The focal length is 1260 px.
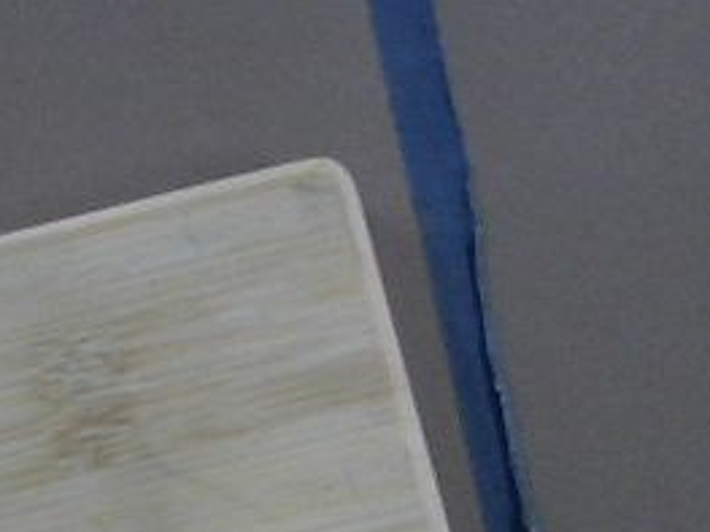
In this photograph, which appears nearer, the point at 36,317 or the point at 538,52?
the point at 36,317

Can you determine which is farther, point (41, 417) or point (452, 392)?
point (452, 392)

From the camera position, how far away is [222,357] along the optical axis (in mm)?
171

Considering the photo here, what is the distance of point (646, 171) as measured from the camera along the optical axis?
0.653 feet

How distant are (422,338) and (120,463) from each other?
0.05 metres

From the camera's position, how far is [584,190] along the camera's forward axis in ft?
0.65

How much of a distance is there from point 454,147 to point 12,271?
0.228 ft

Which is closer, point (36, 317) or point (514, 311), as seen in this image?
point (36, 317)

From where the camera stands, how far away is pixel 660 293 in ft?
0.64

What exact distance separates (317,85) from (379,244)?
0.03 metres

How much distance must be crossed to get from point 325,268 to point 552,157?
0.04 metres

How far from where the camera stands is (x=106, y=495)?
165 mm

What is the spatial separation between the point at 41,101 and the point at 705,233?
10.2 centimetres

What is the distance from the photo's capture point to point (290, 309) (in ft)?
0.57

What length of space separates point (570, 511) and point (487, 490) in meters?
0.01

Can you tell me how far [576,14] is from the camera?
203mm

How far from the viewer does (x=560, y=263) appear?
0.638ft

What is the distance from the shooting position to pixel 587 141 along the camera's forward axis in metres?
0.20

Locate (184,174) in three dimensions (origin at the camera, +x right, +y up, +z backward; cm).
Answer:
(-2.6, 1.4, -18.9)

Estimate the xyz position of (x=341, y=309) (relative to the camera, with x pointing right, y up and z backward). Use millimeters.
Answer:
(-2, -6, -175)

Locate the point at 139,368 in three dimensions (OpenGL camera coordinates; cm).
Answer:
(-2.9, -1.4, -16.9)
